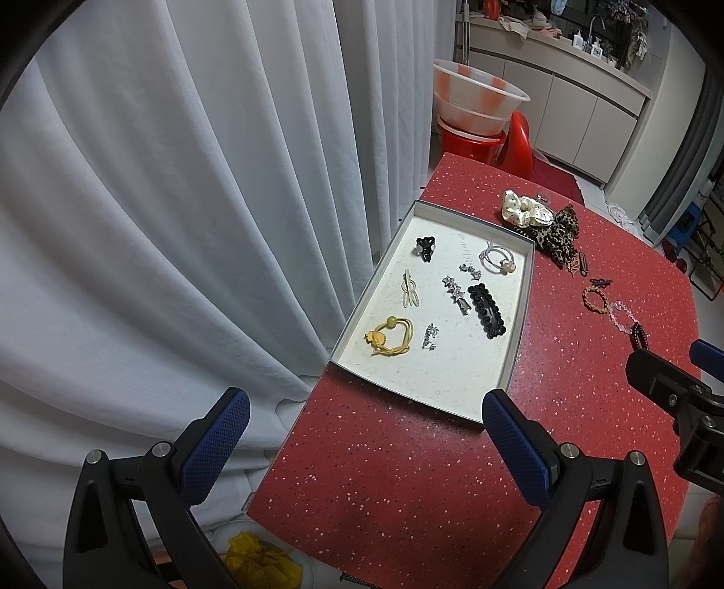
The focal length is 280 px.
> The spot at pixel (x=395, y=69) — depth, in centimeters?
about 49.0 cm
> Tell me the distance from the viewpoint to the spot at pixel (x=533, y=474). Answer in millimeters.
about 65 mm
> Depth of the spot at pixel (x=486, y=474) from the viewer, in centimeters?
about 27.2 cm
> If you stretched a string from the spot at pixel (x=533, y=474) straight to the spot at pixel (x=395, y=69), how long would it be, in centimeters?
about 76.4 cm
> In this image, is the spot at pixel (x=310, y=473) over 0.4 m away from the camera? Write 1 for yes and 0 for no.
0
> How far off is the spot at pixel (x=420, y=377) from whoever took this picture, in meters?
about 0.333 m
